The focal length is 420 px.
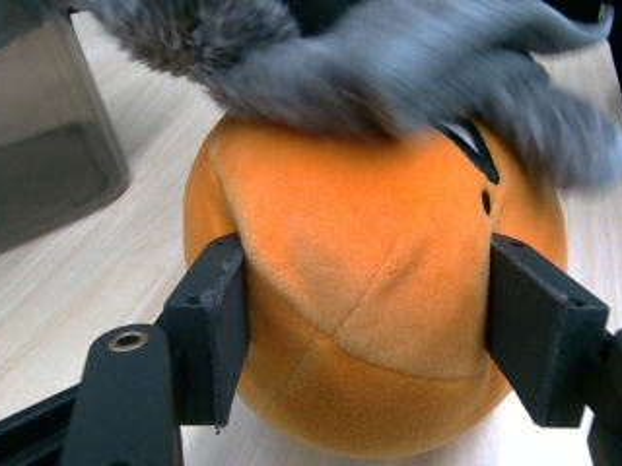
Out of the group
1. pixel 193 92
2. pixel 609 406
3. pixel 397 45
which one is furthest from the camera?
pixel 193 92

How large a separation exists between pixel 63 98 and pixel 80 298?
0.098 metres

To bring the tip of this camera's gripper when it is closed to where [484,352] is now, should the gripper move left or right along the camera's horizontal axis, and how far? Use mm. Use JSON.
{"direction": "right", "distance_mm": 24}

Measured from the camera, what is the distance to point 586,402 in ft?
0.227

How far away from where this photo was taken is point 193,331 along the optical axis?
2.71 inches

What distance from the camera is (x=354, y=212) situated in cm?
8.5

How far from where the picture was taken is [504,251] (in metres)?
0.085

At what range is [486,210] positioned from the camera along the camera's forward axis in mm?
93

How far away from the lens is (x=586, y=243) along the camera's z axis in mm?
200

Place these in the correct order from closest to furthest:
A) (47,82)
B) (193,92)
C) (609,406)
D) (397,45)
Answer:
(609,406) < (397,45) < (47,82) < (193,92)

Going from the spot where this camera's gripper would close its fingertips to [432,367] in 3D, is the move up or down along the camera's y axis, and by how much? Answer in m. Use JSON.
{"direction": "down", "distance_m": 0.019}

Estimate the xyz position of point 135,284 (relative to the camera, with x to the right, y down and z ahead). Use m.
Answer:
(-0.087, 0.026, 0.212)

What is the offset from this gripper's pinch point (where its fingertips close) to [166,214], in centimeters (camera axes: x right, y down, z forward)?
(-9.7, -1.8, 13.3)

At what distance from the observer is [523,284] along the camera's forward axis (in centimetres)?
7.8

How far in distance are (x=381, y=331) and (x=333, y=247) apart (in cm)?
1.8

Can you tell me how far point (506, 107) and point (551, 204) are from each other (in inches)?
1.38

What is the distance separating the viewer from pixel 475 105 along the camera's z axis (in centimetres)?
9.7

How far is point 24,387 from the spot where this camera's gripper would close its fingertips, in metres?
0.159

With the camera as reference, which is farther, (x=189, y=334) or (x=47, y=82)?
(x=47, y=82)

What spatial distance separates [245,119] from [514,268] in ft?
0.221

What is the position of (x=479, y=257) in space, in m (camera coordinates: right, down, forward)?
(0.035, 0.005, 0.085)

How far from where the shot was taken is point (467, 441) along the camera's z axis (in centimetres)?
14.5

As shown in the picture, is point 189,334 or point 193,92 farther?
point 193,92

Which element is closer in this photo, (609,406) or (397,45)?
(609,406)

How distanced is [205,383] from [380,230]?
42 millimetres

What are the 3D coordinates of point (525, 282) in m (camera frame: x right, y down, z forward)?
(0.040, 0.009, 0.077)

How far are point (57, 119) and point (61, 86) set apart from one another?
1.7 cm
